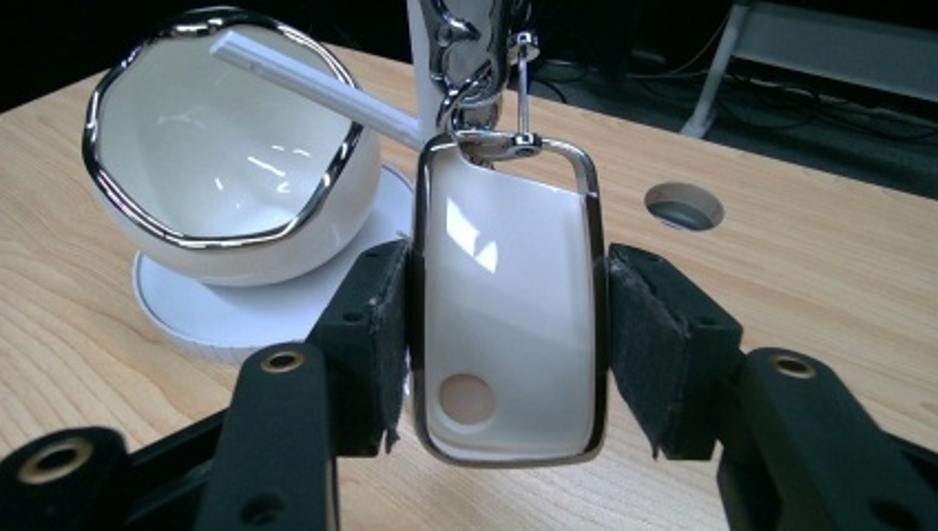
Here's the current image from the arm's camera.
20 cm wide hole, the chrome-rimmed white bowl seen at <235, 171> pass or not
[1] No [2] Yes
[2] Yes
